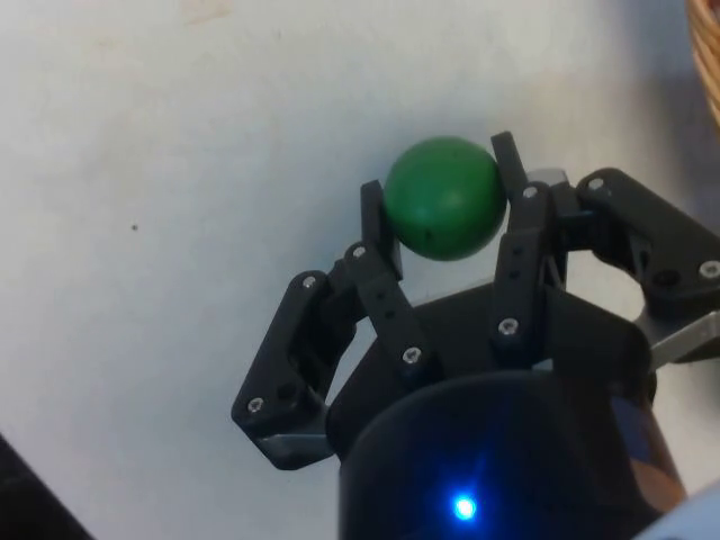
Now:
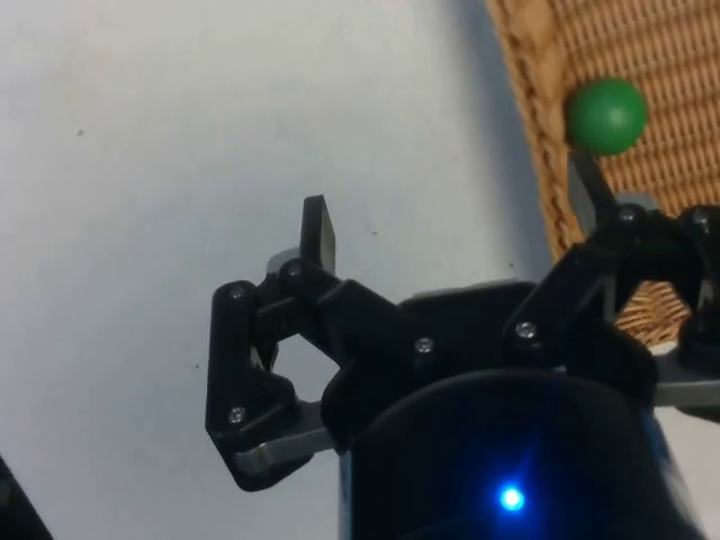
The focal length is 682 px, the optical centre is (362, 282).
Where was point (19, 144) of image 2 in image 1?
[61, 241]
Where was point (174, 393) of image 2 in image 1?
[266, 485]
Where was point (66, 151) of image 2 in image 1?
[116, 247]
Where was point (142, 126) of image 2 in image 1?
[202, 217]
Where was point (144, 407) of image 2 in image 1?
[234, 498]
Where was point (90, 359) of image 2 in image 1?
[170, 453]
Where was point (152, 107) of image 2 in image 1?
[212, 195]
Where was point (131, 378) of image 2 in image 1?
[216, 471]
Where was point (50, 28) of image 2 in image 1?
[76, 109]
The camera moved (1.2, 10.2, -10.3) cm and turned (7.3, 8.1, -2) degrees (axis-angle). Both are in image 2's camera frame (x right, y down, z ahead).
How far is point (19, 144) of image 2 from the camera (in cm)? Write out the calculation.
In image 1: (61, 241)
Lens distortion: small
With the camera's turn undone = (61, 241) rotated by (-7.3, -8.1, 2) degrees = (-62, 315)
Parallax in y = 315 - 144 = 171 px
Pixels from centre = 315 - 282 = 33 px
Depth = (focal length * move down - pixels from centre * move ahead) / parallax = (682 * 10.2 - 33 * (-10.3)) / 171 = (6956.4 - (-339.9)) / 171 = 7296.3 / 171 = 42.7 cm
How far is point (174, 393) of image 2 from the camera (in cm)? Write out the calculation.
In image 1: (266, 485)
Lens distortion: small
With the camera's turn undone = (266, 485) rotated by (-7.3, -8.1, 2) degrees = (148, 587)
Parallax in y = 587 - 393 = 194 px
Pixels from centre = 587 - 282 = 305 px
Depth = (focal length * move down - pixels from centre * move ahead) / parallax = (682 * 10.2 - 305 * (-10.3)) / 194 = (6956.4 - (-3141.5)) / 194 = 10097.9 / 194 = 52.1 cm
